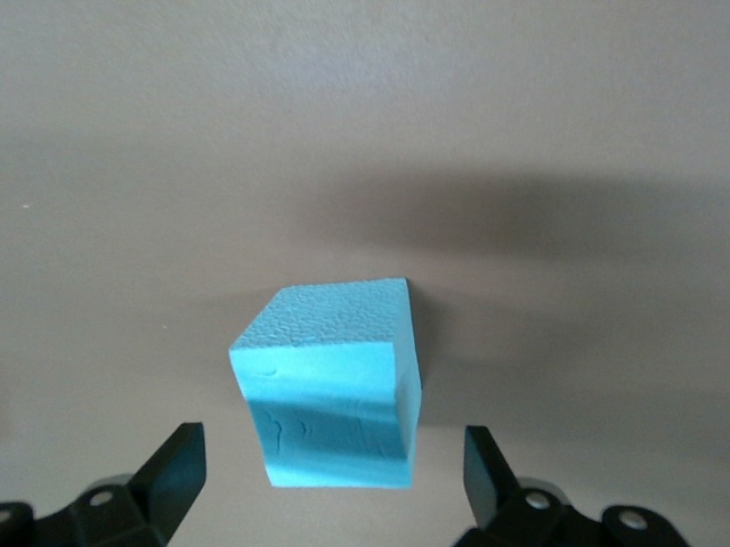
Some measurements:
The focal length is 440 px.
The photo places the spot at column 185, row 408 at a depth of 0.258 m.
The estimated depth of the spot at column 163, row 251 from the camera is 0.223 m.
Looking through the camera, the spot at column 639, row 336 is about 0.202 m away.
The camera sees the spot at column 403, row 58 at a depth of 0.177 m.
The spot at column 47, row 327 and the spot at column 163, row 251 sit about 0.096 m from each other.
